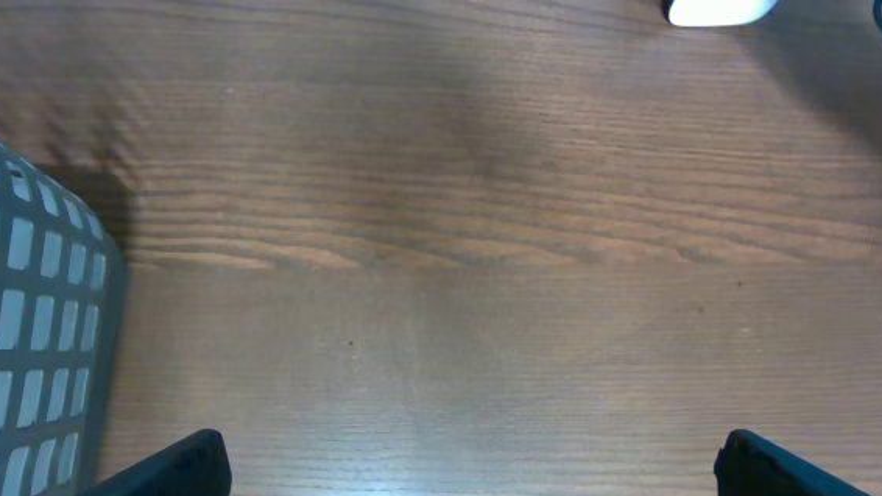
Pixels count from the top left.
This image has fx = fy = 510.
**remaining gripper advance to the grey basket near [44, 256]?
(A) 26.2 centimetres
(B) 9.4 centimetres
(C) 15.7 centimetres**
(C) 15.7 centimetres

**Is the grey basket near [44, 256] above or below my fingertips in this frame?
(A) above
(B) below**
(A) above

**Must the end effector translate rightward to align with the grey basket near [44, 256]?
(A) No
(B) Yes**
(A) No

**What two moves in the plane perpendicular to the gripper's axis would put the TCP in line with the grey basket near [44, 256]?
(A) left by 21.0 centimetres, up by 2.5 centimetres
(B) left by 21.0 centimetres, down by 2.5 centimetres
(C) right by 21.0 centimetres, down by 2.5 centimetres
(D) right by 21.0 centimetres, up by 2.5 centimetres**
(B) left by 21.0 centimetres, down by 2.5 centimetres

